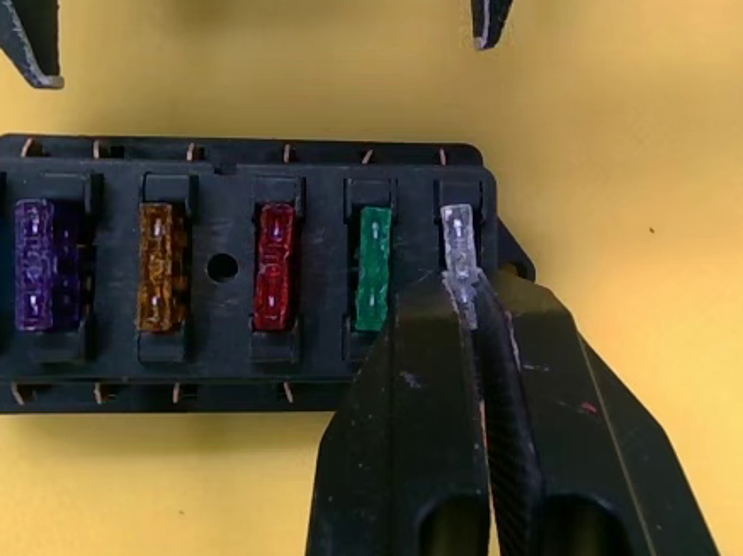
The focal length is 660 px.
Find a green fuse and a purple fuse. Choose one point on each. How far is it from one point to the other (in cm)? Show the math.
Green fuse: pixel (373, 293), depth ≈ 11.0 cm
Purple fuse: pixel (48, 225), depth ≈ 10.5 cm
Difference across the image ≈ 5.3 cm
Depth difference = 11.0 - 10.5 = 0.5 cm
Total distance = √(difference across the image² + depth difference²) = √(5.3² + 0.5²) = 5.3 cm
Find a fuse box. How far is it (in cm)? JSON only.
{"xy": [111, 272], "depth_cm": 11.1}
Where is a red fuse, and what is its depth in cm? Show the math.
Pixel: (274, 288)
Edge pixels: (271, 331), (278, 204)
Size in the image = √((278 - 271)² + (331 - 204)²) = 127 px
True size ≈ 2.1 cm
Depth = focal length × true size / size in the image = 660 × 2.1 / 127 = 10.9 cm
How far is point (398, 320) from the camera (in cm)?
8.5
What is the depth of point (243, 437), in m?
0.127
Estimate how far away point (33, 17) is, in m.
0.107
